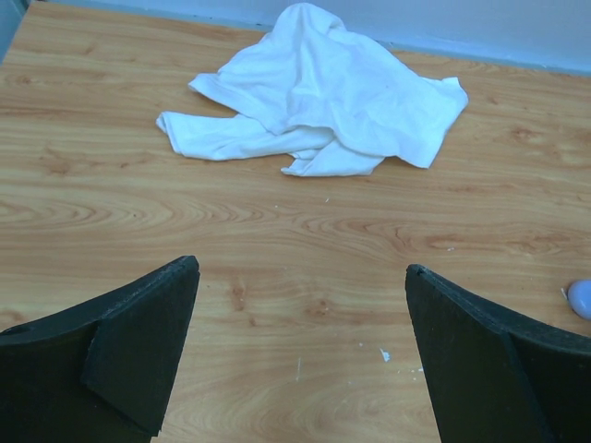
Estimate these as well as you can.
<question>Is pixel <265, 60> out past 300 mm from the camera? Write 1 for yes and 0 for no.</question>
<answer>1</answer>
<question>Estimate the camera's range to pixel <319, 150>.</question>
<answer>454 mm</answer>
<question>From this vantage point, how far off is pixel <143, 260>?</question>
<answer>383 mm</answer>
